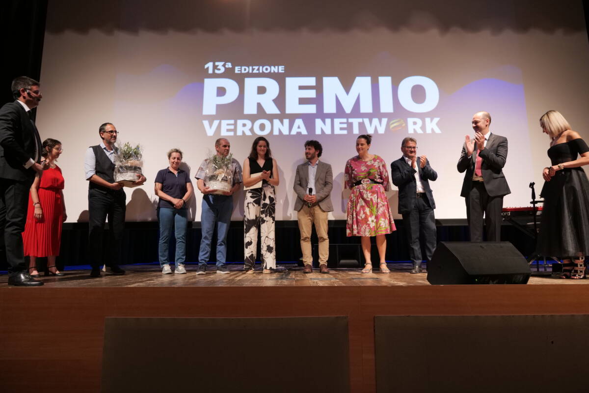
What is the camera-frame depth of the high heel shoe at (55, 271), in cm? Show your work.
Opposite edges: (45, 272), (64, 273)
True size parallel to the image plane ~ 21.9 cm
Size in pixels = sqrt((64 - 45)**2 + (273 - 272)**2) = 19 px
Focal length ~ 390 px
Depth = focal length * true size / size in pixels = 390 * 21.9 / 19 = 449.5 cm
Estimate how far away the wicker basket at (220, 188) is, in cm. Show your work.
Opposite edges: (206, 186), (231, 187)
True size parallel to the image plane ~ 31.1 cm
Size in pixels = sqrt((231 - 206)**2 + (187 - 186)**2) = 25 px
Depth = focal length * true size / size in pixels = 390 * 31.1 / 25 = 485.2 cm
